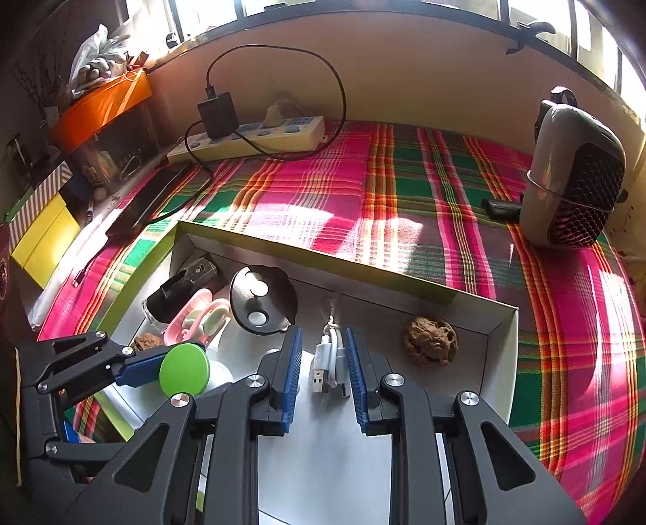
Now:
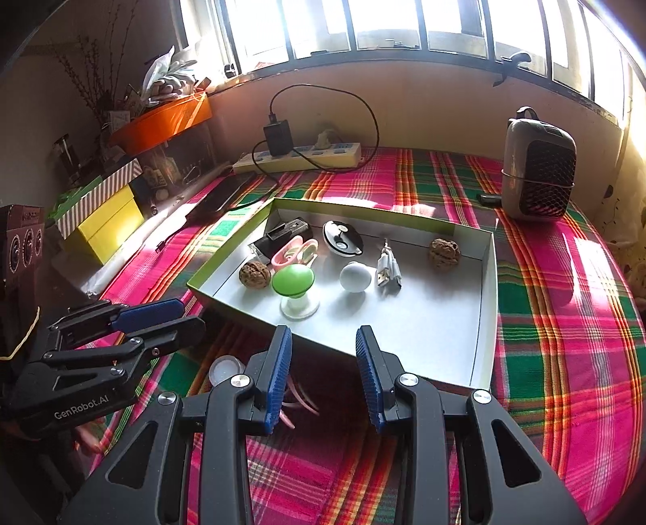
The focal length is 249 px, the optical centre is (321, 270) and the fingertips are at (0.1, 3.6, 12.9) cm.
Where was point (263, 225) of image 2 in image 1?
[166, 265]
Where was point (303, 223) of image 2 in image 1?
[210, 267]
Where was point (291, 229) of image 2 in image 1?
[193, 279]
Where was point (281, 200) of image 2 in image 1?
[187, 223]
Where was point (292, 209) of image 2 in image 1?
[204, 237]
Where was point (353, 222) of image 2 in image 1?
[285, 266]
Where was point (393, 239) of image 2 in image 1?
[350, 294]
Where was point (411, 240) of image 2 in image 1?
[380, 301]
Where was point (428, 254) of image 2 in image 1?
[403, 340]
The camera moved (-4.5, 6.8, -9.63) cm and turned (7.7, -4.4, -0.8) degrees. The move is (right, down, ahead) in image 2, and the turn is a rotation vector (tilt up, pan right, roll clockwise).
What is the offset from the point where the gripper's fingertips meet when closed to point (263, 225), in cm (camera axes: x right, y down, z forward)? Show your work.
Match in image 1: (166, 265)
Lens distortion: too large to triangulate
Depth by eye ≈ 28.0 cm
Right of the camera ≈ -6.7 cm
Down from the camera ≈ -5.2 cm
Offset = (right, down, depth) − fingertips = (-6.7, -5.2, 28.0) − (0.1, 3.6, 12.9) = (-6.8, -8.8, 15.1) cm
Between the fingers? no
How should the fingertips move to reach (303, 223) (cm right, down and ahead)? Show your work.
Match in image 1: (210, 267)
Lens distortion: small
Without the rotation = (210, 267) rotated by (-7.7, 4.4, 0.8) degrees = (231, 299)
Disparity in y = 299 − 223 = 76 px
Pixels from centre = 299 − 270 = 29 px
Depth = (focal length × move down − pixels from centre × move ahead) / disparity = (249 × 6.8 − 29 × (-9.63)) / 76 = (1693.2 − (-279.27)) / 76 = 1972.47 / 76 = 26.0 cm
Right of the camera = (x − centre x) × depth / focal length = (303 − 321) × 26.0 / 249 = -1.9 cm
Down from the camera = (y − centre y) × depth / focal length = (223 − 270) × 26.0 / 249 = -4.9 cm
Offset = (right, down, depth) − fingertips = (-1.9, -4.9, 26.0) − (0.1, 3.6, 12.9) = (-2.0, -8.5, 13.1) cm
Between the fingers? no
